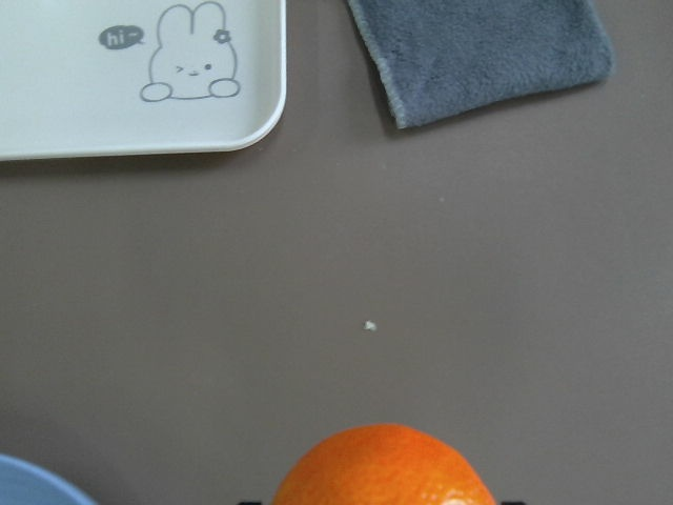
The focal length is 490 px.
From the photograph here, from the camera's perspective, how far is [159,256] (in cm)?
27.4

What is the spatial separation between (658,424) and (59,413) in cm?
31.1

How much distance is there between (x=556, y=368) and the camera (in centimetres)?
24.7

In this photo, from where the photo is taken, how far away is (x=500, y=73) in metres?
0.26

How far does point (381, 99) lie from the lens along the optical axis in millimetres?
278

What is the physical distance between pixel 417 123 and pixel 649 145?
0.12 m

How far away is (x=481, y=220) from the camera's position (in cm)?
26.2

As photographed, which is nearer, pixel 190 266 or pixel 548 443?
pixel 548 443

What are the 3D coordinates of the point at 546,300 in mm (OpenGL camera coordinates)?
(108, -26, -253)

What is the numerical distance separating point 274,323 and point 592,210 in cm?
18.0

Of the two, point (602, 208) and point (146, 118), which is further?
point (146, 118)

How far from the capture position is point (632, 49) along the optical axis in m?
0.27

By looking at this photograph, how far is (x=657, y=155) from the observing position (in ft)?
0.85

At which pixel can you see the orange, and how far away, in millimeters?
(384,467), 127 millimeters

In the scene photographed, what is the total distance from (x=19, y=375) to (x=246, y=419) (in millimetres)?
132

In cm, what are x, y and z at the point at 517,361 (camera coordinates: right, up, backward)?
(9.2, -5.7, -24.9)

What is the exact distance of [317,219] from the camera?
270mm
